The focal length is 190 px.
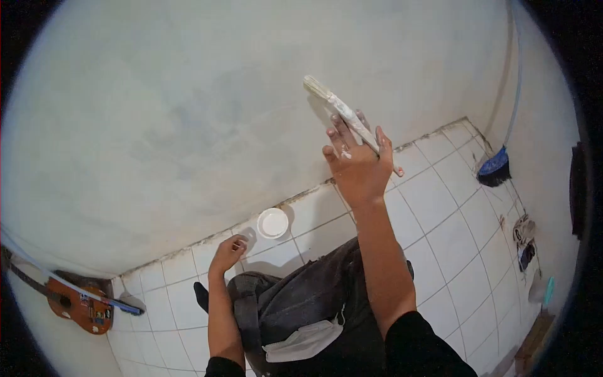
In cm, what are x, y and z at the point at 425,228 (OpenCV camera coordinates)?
(45.3, 12.7, 52.2)

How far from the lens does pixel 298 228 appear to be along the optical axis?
2.057 ft

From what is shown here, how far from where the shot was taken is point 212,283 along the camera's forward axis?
0.422m

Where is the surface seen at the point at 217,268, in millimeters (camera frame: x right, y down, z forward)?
(-191, 202, 447)

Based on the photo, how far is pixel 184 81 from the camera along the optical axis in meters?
0.266

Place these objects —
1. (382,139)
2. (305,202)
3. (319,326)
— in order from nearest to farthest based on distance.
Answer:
1. (382,139)
2. (319,326)
3. (305,202)

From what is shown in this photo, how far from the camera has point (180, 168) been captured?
13.49 inches

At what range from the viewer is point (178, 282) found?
2.042 feet

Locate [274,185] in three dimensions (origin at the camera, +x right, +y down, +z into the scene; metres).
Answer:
(-0.049, -0.015, 0.563)

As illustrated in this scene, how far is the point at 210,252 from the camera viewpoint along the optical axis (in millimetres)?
662

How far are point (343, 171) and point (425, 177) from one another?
515mm

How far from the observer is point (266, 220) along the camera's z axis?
1.820ft

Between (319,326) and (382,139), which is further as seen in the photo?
(319,326)

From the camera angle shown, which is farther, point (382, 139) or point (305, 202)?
point (305, 202)

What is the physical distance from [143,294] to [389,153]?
1.070m

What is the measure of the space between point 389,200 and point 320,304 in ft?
1.389

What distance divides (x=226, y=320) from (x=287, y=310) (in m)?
0.144

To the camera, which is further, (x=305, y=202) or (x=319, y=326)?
(x=305, y=202)

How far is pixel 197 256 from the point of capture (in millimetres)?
660

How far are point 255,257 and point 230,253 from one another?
5.92 inches

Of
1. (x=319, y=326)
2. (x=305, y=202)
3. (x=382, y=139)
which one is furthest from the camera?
(x=305, y=202)

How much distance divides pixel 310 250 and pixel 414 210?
0.384 m

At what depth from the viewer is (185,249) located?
0.683 meters
